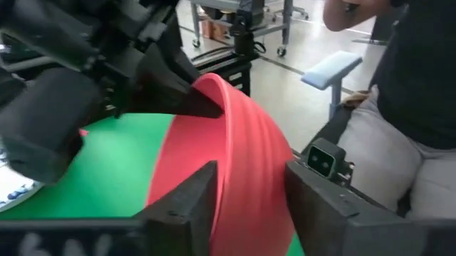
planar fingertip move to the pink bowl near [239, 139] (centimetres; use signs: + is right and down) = -1, -2
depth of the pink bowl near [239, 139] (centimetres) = 9
